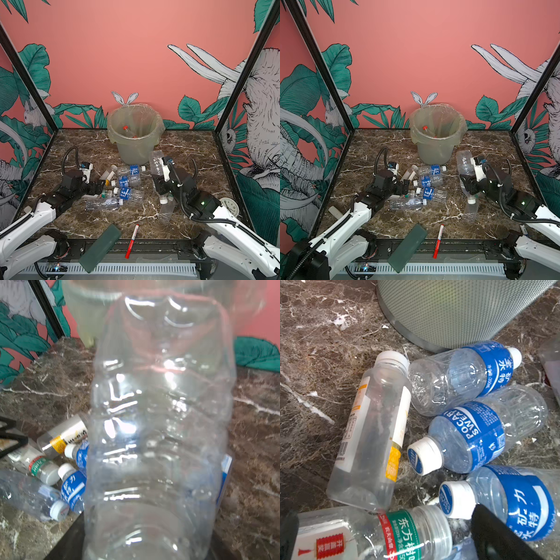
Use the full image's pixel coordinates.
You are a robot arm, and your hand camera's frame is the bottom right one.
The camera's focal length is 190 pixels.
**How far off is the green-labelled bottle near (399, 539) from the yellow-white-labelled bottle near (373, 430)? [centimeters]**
8.1 cm

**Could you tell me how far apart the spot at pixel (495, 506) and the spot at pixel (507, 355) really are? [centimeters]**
16.0 cm

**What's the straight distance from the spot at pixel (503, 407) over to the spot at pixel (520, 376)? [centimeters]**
15.7 cm

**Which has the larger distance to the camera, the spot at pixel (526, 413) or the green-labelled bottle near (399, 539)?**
The spot at pixel (526, 413)

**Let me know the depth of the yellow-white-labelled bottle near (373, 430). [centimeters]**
16.4 cm

